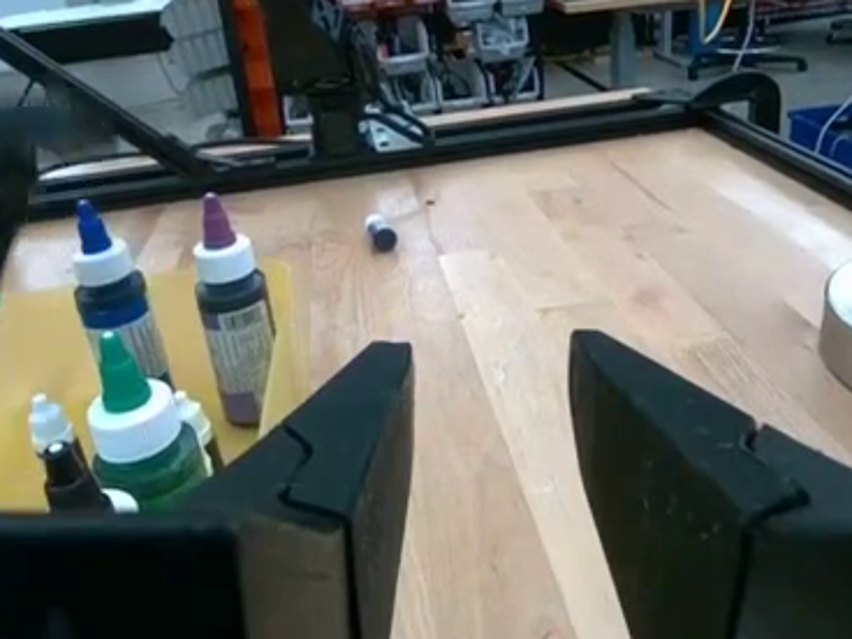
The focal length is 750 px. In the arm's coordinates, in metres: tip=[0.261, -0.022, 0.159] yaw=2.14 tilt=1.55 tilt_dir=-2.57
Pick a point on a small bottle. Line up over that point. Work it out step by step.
Small bottle: pixel (234, 304)
Where the gripper would land: below the picture
Gap right in the picture ≈ -0.110 m
Gap up in the picture ≈ 0.219 m
Picture right, in the arm's axes = (cos(yaw), sin(yaw)) = (cos(2.14), sin(2.14)) = (-0.539, 0.842)
Picture up, in the arm's axes = (-sin(yaw), cos(yaw)) = (-0.842, -0.539)
Move = gap right · picture right + gap up · picture up = -0.110 · (-0.539, 0.842) + 0.219 · (-0.842, -0.539) = (-0.125, -0.211) m
Goal = tip + move = (0.261, -0.022) + (-0.125, -0.211) = (0.136, -0.233) m
Distance to move = √((-0.125)² + (-0.211)²) = 0.245 m
Lined up already (within 0.02 m)? 0.245 ≥ 0.02, so no
